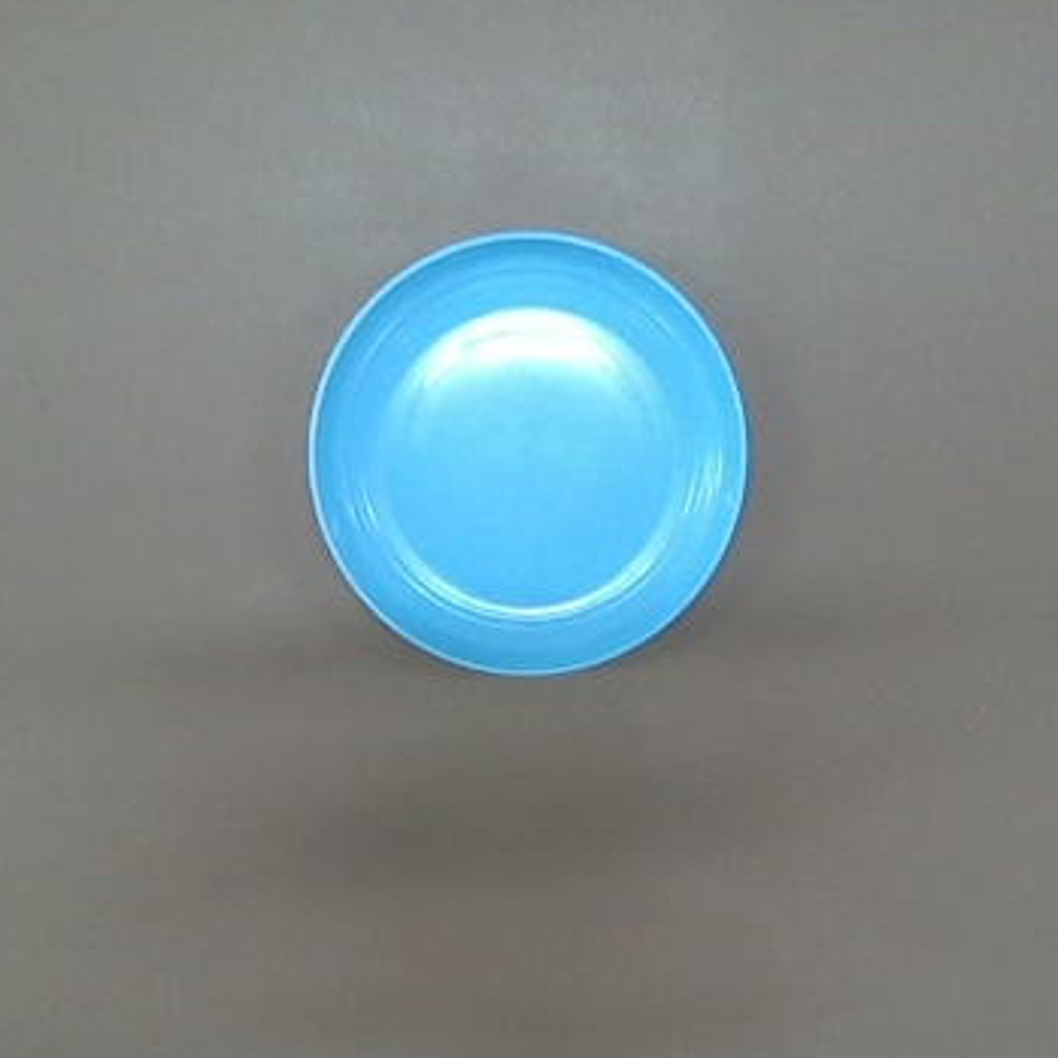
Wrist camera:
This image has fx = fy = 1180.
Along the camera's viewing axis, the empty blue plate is 0.543 m out.
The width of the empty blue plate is 0.198 m.
